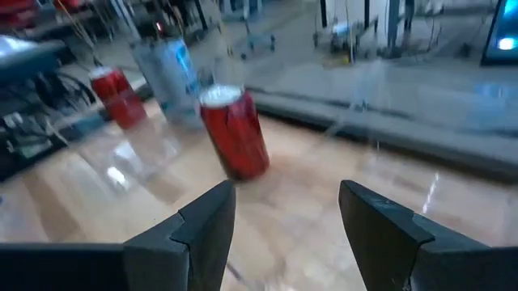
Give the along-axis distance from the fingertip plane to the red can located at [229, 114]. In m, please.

Around 0.19 meters to go.

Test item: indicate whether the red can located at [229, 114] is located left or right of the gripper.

Hmm, left.

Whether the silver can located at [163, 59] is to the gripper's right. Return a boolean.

False

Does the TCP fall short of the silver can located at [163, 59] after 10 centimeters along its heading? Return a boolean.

True

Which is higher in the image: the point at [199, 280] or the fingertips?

In the image, the fingertips appear higher than the point at [199, 280].

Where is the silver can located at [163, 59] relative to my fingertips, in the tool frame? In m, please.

The gripper should go 0.17 meters left, 0.04 meters up and 0.34 meters forward.

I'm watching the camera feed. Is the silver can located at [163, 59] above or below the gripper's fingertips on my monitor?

In the frame, the silver can located at [163, 59] is above the gripper's fingertips.

